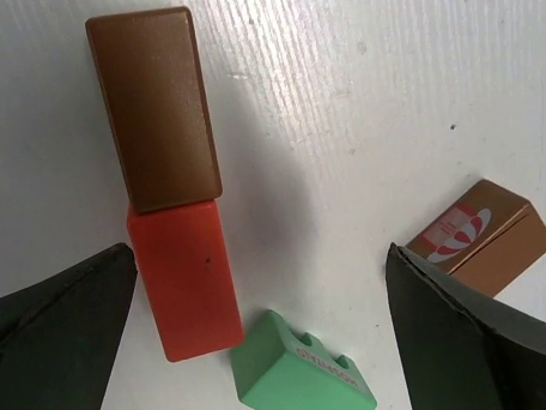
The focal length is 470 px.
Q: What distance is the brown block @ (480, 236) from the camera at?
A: 190 mm
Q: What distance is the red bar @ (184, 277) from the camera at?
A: 163 mm
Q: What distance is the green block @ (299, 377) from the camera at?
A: 191 mm
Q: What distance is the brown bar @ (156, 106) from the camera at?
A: 141 mm
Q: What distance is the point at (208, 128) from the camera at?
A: 148 mm
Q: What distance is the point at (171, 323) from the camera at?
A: 168 mm
